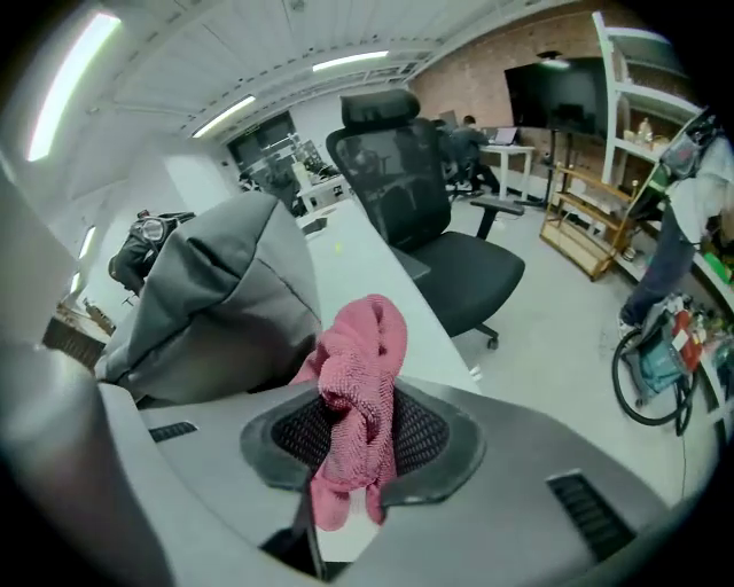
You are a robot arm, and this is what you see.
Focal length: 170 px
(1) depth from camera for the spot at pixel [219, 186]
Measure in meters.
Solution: 2.787 meters, roughly.
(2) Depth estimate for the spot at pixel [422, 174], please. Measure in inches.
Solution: The depth is 26.3 inches.
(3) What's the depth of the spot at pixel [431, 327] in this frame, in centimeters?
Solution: The camera is 16.1 centimeters from the spot at pixel [431, 327].
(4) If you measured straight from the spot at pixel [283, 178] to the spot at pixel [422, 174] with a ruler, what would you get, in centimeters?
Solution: It's about 185.6 centimeters.
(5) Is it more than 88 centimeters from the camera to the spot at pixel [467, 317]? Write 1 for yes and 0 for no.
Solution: 0
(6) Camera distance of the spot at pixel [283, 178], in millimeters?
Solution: 1773 millimeters from the camera.
